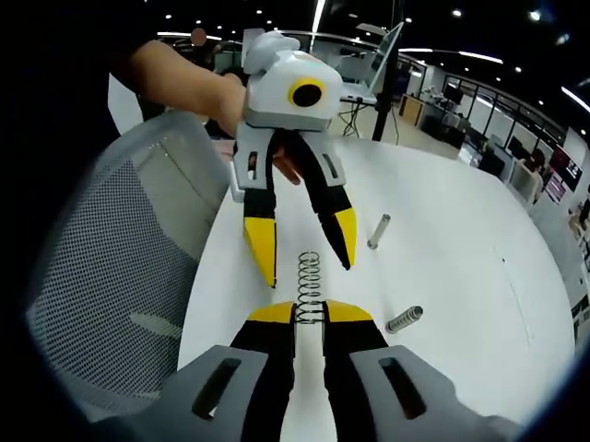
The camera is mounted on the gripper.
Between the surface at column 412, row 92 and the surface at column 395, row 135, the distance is two hundred ninety-three centimetres.
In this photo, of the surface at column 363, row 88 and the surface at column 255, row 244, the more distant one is the surface at column 363, row 88.
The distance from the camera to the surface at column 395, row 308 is twenty centimetres.
